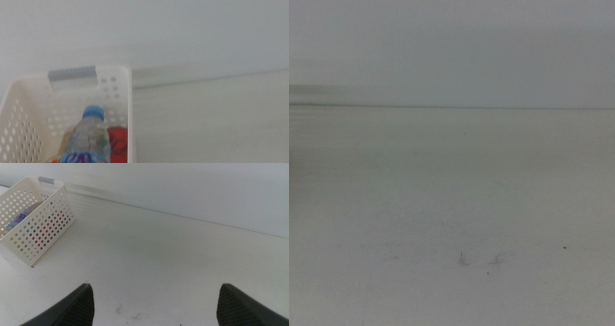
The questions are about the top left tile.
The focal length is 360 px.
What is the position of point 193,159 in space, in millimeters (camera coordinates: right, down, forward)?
(79, 127, 574)

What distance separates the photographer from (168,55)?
2.246ft

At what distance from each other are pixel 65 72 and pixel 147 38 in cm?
17.7

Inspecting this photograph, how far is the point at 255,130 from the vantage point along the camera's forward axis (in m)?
0.603

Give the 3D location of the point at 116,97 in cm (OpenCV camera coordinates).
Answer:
(-4.5, 2.6, 57.6)

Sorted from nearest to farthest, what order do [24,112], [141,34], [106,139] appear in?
[106,139] < [24,112] < [141,34]

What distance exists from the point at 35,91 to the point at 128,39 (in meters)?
0.190

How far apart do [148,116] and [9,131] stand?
254mm

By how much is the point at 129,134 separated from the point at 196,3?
0.950 feet

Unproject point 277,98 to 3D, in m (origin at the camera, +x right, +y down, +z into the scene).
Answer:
(0.247, 0.031, 0.657)

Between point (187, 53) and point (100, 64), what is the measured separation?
0.547 ft

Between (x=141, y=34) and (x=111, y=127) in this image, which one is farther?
(x=141, y=34)

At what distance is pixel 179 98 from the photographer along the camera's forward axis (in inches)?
27.28

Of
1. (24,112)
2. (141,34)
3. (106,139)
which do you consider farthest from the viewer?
(141,34)

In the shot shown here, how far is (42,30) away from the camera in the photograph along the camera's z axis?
625 mm

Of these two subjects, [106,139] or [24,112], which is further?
[24,112]

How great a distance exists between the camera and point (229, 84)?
0.707 m

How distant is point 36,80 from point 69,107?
72mm

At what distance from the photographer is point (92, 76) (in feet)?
1.779

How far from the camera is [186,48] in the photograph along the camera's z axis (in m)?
0.678

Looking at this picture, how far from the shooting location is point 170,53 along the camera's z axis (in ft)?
2.234

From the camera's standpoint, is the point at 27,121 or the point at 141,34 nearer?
the point at 27,121

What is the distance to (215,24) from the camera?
0.651 m
